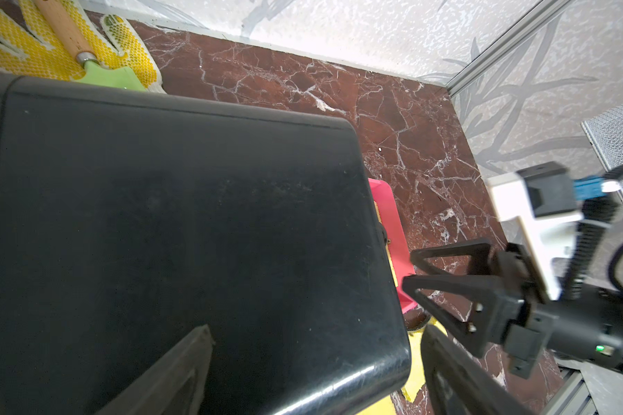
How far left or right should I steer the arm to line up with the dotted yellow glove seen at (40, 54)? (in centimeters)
30.1 cm to the left.

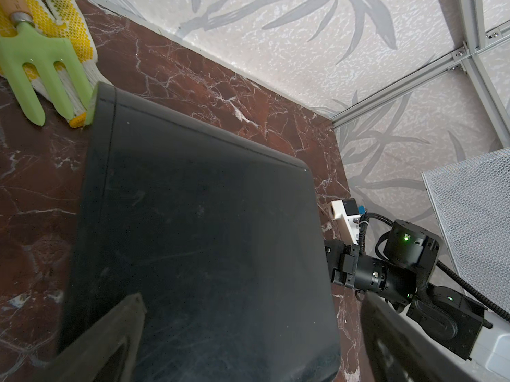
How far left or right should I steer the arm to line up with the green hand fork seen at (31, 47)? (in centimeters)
23.5 cm to the left.

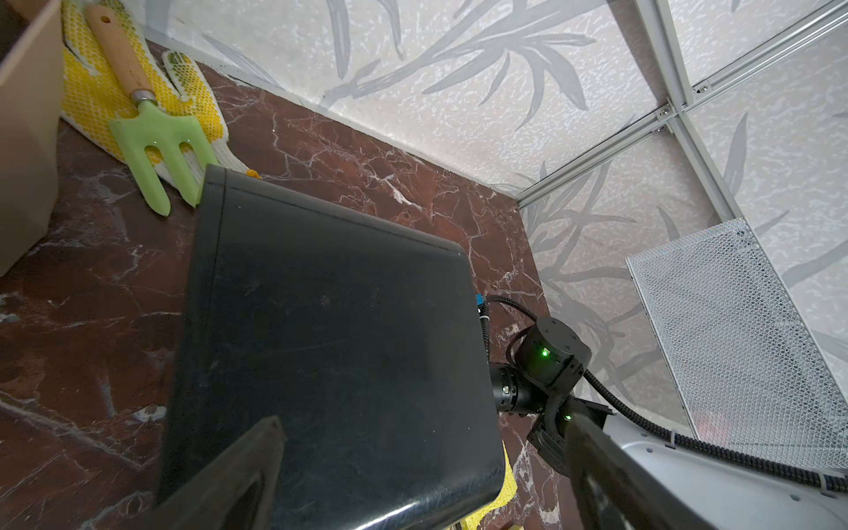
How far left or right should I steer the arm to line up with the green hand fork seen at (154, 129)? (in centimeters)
25.3 cm to the left.

